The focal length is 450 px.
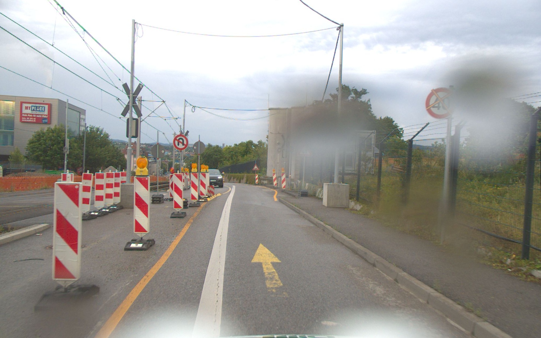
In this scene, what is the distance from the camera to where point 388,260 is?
7113 millimetres

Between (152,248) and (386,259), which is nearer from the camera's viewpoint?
(386,259)

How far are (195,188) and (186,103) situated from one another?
19.2m

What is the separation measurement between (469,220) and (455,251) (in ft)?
4.93

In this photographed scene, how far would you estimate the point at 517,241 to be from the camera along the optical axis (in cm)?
742

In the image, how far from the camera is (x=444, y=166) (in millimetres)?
18294

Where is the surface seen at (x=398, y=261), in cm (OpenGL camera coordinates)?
(191, -140, -703)

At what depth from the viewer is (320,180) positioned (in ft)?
80.0

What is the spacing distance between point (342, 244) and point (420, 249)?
1694 millimetres

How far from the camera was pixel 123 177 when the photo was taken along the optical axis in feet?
58.8

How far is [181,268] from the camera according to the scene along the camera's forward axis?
275 inches

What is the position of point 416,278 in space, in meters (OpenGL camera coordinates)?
(1.85, -1.39, -5.95)

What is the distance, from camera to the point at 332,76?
68.3 ft

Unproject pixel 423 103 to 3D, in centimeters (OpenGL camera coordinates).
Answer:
(294, 117, -897)

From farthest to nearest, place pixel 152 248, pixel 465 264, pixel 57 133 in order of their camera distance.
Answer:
1. pixel 57 133
2. pixel 152 248
3. pixel 465 264

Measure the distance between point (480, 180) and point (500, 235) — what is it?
7.95 meters

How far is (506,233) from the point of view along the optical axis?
307 inches

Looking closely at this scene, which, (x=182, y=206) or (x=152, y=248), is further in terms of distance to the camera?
(x=182, y=206)

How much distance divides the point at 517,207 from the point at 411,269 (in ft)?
20.8

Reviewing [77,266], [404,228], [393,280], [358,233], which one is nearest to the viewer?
[77,266]

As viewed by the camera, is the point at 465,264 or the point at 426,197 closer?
the point at 465,264

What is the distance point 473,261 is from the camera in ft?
24.0

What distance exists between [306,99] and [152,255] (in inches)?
1813
